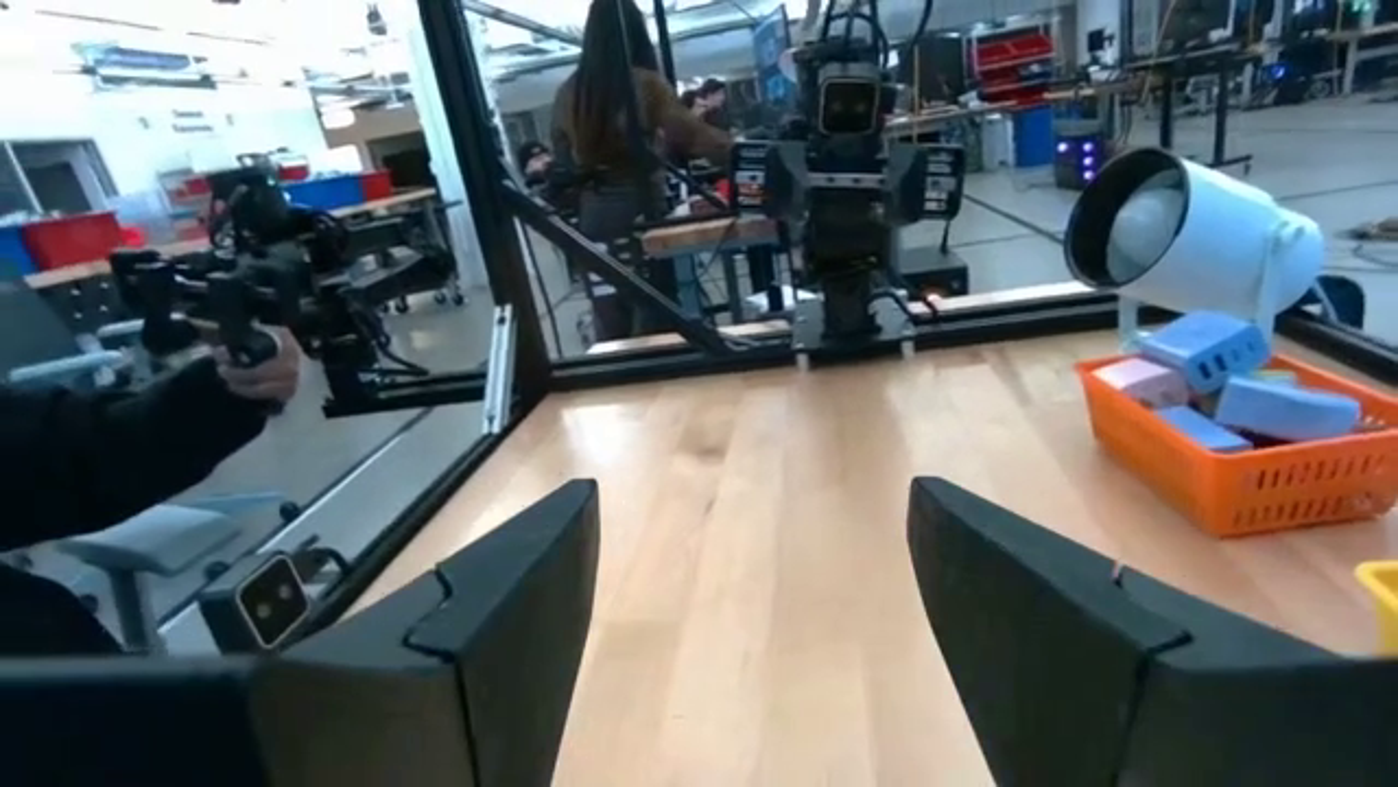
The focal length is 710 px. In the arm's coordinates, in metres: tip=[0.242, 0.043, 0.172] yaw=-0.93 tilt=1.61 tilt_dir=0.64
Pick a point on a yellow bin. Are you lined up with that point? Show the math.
Yellow bin: at (1377, 571)
Where the gripper would land if lowered vertically: below the image
Offset right in the image ≈ 0.217 m
Offset up in the image ≈ 0.129 m
Image right, in the arm's axes = (cos(yaw), sin(yaw)) = (cos(-0.93), sin(-0.93)) = (0.598, -0.802)
Image up, in the arm's axes = (-sin(yaw), cos(yaw)) = (0.802, 0.598)
Move = offset right × image right + offset up × image up = 0.217 × (0.598, -0.802) + 0.129 × (0.802, 0.598) = (0.233, -0.097) m
Target = tip + move = (0.242, 0.043) + (0.233, -0.097) = (0.475, -0.054) m
Length of the move = √(0.233² + (-0.097)²) = 0.252 m
Lined up (within 0.02 m)? 0.252 ≥ 0.02, so no
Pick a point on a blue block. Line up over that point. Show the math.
Blue block: at (1211, 346)
Where the gripper would land if lowered vertically: below the image
Offset right in the image ≈ 0.281 m
Offset up in the image ≈ 0.313 m
Image right, in the arm's axes = (cos(yaw), sin(yaw)) = (cos(-0.93), sin(-0.93)) = (0.598, -0.802)
Image up, in the arm's axes = (-sin(yaw), cos(yaw)) = (0.802, 0.598)
Move = offset right × image right + offset up × image up = 0.281 × (0.598, -0.802) + 0.313 × (0.802, 0.598) = (0.419, -0.038) m
Target = tip + move = (0.242, 0.043) + (0.419, -0.038) = (0.661, 0.005) m
Length of the move = √(0.419² + (-0.038)²) = 0.421 m
Lined up before the move (within 0.02 m)? 0.421 ≥ 0.02, so no
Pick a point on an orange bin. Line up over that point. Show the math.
Orange bin: at (1322, 482)
Where the gripper would land if lowered vertically: below the image
Offset right in the image ≈ 0.281 m
Offset up in the image ≈ 0.228 m
Image right, in the arm's axes = (cos(yaw), sin(yaw)) = (cos(-0.93), sin(-0.93)) = (0.598, -0.802)
Image up, in the arm's axes = (-sin(yaw), cos(yaw)) = (0.802, 0.598)
Move = offset right × image right + offset up × image up = 0.281 × (0.598, -0.802) + 0.228 × (0.802, 0.598) = (0.351, -0.089) m
Target = tip + move = (0.242, 0.043) + (0.351, -0.089) = (0.593, -0.046) m
Length of the move = √(0.351² + (-0.089)²) = 0.362 m
Lined up before the move (within 0.02 m)? 0.362 ≥ 0.02, so no
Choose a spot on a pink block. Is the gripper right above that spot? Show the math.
Pink block: at (1152, 383)
Where the gripper would land if lowered vertically: below the image
Offset right in the image ≈ 0.250 m
Offset up in the image ≈ 0.318 m
Image right, in the arm's axes = (cos(yaw), sin(yaw)) = (cos(-0.93), sin(-0.93)) = (0.598, -0.802)
Image up, in the arm's axes = (-sin(yaw), cos(yaw)) = (0.802, 0.598)
Move = offset right × image right + offset up × image up = 0.250 × (0.598, -0.802) + 0.318 × (0.802, 0.598) = (0.405, -0.010) m
Target = tip + move = (0.242, 0.043) + (0.405, -0.010) = (0.647, 0.033) m
Length of the move = √(0.405² + (-0.010)²) = 0.405 m
Lined up (within 0.02 m)? 0.405 ≥ 0.02, so no
